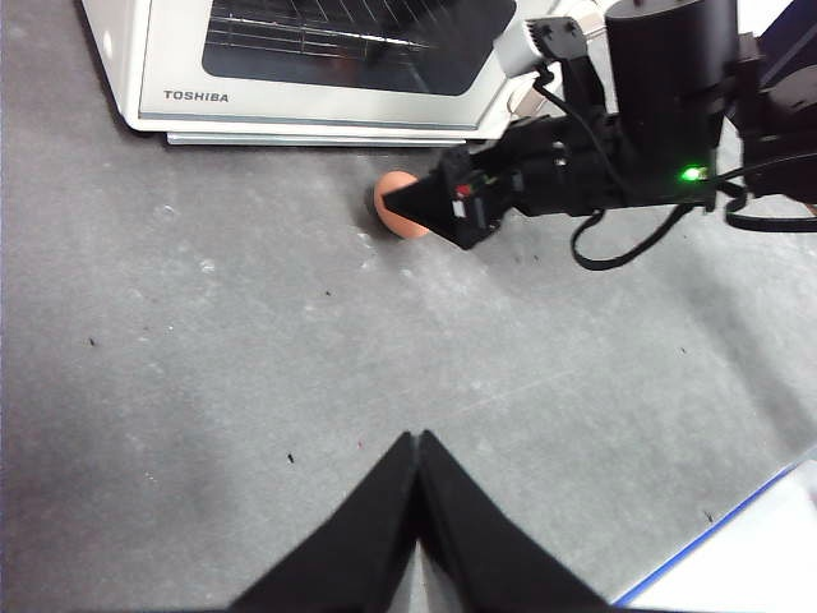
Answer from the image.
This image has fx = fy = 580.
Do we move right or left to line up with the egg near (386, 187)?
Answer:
Left.
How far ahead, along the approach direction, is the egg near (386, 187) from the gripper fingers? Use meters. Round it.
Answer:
Around 0.35 m.
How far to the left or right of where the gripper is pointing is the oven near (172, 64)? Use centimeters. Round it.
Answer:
15 cm to the left.
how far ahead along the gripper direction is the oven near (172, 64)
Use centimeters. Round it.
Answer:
Around 28 cm.
